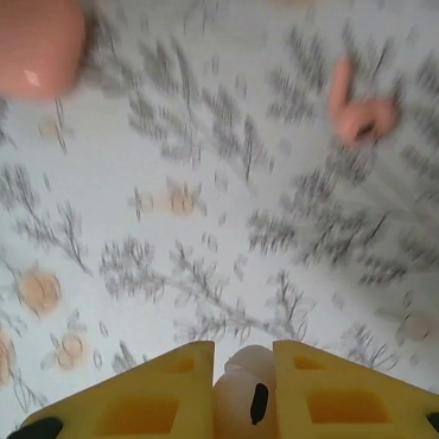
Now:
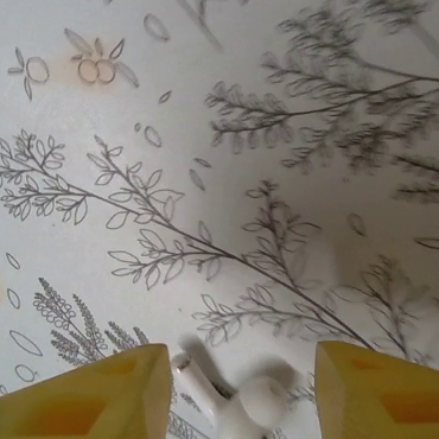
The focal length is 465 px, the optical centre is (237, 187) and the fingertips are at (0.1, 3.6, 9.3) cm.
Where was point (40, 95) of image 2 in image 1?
[146, 218]
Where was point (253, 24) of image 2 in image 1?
[275, 181]
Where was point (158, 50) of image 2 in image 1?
[220, 195]
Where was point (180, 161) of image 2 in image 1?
[228, 259]
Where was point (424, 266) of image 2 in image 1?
[381, 331]
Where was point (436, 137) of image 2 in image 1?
[381, 246]
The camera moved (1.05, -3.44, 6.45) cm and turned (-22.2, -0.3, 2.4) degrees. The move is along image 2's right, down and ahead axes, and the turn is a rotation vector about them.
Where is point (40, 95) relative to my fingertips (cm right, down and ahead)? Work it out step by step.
Match in image 1: (146, 218)
Lens distortion: small
Corrected for the turn = (146, 218) rotated by (22.2, 0.3, -2.4) degrees = (142, 37)
Disparity in x = 142 - 40 = 102 px
Pixels from centre = 142 - 237 = -95 px
Depth = (focal length × move right - pixels from centre × move ahead) / disparity = (465 × 1.05 - (-95) × 6.45) / 102 = (488.25 - (-612.75)) / 102 = 1101 / 102 = 10.8 cm
Right of the camera = (x - centre x) × depth / focal length = (40 - 237) × 10.8 / 465 = -4.6 cm
Down from the camera = (y - centre y) × depth / focal length = (95 - 187) × 10.8 / 465 = -2.1 cm
Offset = (right, down, depth) - fingertips = (-4.6, -2.1, 10.8) - (0.1, 3.6, 9.3) = (-4.7, -5.7, 1.5) cm
Between the fingers? no
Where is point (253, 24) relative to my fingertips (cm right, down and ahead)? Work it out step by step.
Match in image 1: (275, 181)
Lens distortion: small
Corrected for the turn = (275, 181) rotated by (22.2, 0.3, -2.4) degrees = (277, -12)
Disparity in y = -12 - 24 = -36 px
Pixels from centre = -12 - 187 = -199 px
Depth = (focal length × move down - pixels from centre × move ahead) / disparity = (465 × (-3.44) - (-199) × 6.45) / (-36) = (-1599.6 - (-1283.55)) / (-36) = -316.05 / (-36) = 8.8 cm
Right of the camera = (x - centre x) × depth / focal length = (253 - 237) × 8.8 / 465 = 0.3 cm
Down from the camera = (y - centre y) × depth / focal length = (24 - 187) × 8.8 / 465 = -3.1 cm
Offset = (right, down, depth) - fingertips = (0.3, -3.1, 8.8) - (0.1, 3.6, 9.3) = (0.2, -6.7, -0.5) cm
Between the fingers? no
